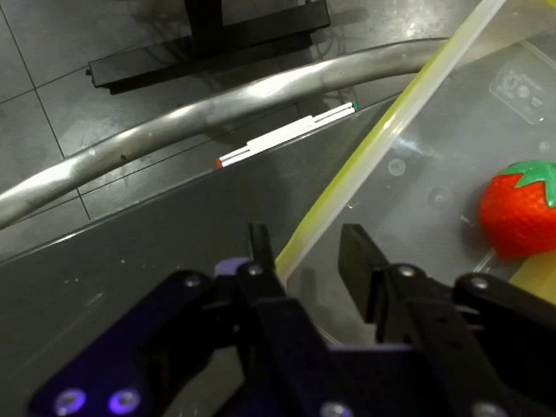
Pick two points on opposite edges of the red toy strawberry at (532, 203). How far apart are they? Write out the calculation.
Actual size ≈ 4.5 cm
Edges: (522, 161), (544, 253)
Size in the image = sqrt((544 - 522)^2 + (253 - 161)^2) = 95 px
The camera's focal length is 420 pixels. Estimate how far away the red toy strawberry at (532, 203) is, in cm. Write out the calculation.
Distance from the camera = focal length * actual size / size in the image = 420 * 4.5 / 95 = 19.9 cm
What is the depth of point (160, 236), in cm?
23.5
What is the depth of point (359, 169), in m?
0.213
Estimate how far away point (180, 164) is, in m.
1.025
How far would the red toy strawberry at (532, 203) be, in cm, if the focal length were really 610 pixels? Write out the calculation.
Distance from the camera = focal length * actual size / size in the image = 610 * 4.5 / 95 = 28.9 cm
